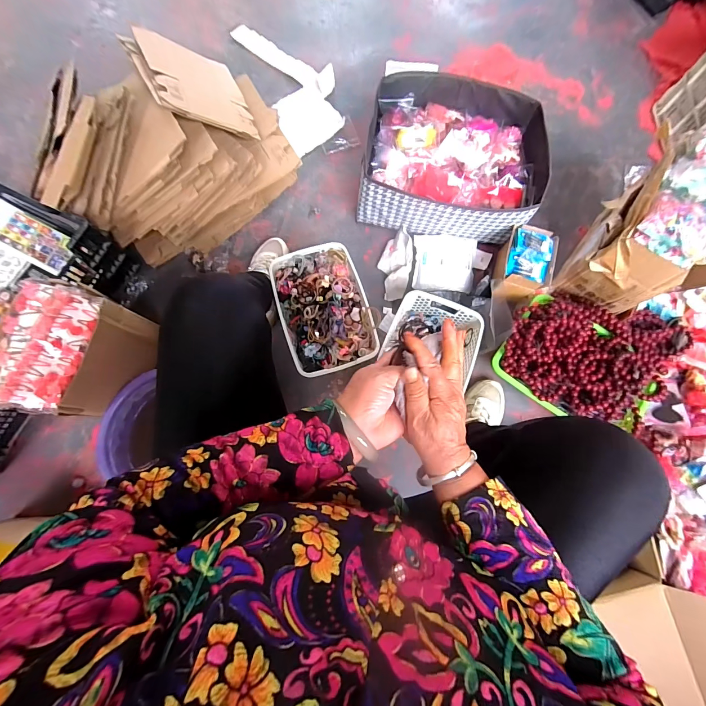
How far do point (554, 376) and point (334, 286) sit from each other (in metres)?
0.530

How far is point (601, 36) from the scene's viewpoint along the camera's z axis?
112.2 centimetres

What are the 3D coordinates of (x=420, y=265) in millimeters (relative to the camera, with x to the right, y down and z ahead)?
(175, -226, 865)

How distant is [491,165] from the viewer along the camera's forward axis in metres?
0.815

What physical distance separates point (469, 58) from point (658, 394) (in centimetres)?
114.4

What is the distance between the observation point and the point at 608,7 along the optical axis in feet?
3.791

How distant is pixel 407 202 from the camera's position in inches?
29.44

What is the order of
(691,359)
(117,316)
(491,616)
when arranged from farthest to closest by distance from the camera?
(691,359), (117,316), (491,616)

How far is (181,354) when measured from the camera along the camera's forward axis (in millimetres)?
405

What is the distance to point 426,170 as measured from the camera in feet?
2.550

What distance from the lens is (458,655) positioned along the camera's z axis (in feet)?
0.635

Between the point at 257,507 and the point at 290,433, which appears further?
the point at 290,433

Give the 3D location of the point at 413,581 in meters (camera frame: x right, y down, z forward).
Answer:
(0.042, 0.157, 0.230)

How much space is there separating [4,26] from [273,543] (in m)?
1.788

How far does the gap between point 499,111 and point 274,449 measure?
39.68 inches

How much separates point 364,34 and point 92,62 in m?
0.868

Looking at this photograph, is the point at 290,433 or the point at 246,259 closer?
the point at 290,433

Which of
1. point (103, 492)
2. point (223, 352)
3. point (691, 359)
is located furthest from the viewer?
point (691, 359)

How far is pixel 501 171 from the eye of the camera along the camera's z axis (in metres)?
0.816

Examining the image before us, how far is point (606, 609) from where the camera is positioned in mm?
700

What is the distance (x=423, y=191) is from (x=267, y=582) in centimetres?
81.8

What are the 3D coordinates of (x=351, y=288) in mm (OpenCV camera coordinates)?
(-5, -148, 768)

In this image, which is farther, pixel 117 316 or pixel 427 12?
pixel 427 12
